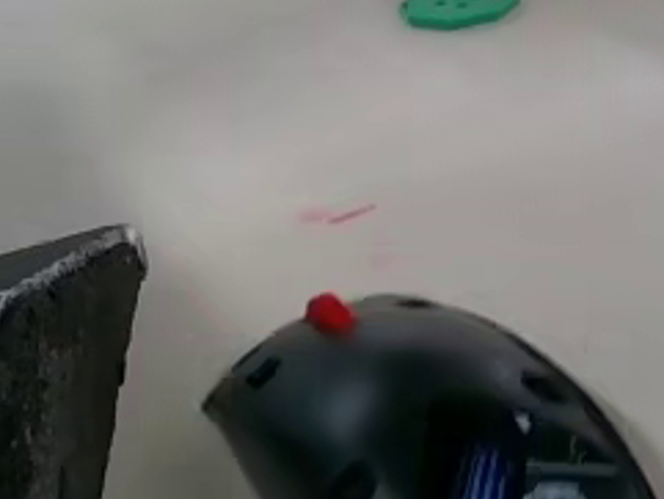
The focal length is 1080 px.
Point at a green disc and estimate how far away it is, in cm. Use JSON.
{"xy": [458, 1], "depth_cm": 42.9}
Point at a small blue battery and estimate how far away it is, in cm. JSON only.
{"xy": [478, 497], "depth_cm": 18.3}
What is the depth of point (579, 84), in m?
0.359
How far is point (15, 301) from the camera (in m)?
0.073
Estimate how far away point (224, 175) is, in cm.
34.2
